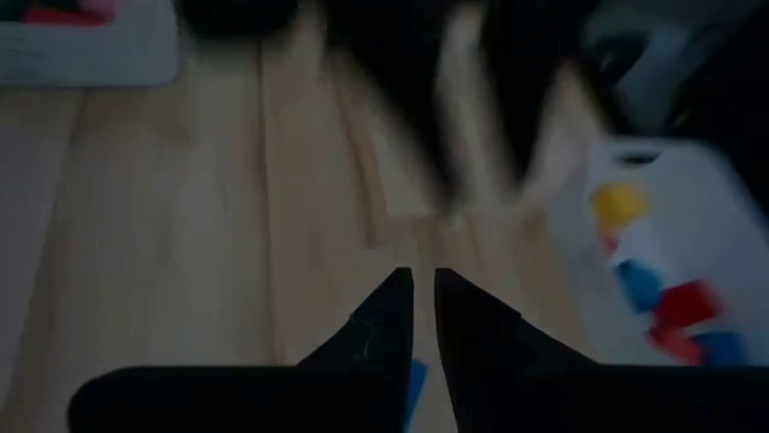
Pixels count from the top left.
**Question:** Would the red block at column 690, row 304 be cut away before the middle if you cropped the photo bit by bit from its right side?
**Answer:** yes

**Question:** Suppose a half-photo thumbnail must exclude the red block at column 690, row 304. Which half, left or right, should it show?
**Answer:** left

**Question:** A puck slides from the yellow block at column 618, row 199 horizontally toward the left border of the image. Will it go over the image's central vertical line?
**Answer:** yes

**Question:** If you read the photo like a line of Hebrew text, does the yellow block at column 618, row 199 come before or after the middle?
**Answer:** before

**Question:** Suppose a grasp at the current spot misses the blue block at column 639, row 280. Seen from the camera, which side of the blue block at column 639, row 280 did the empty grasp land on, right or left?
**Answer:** left

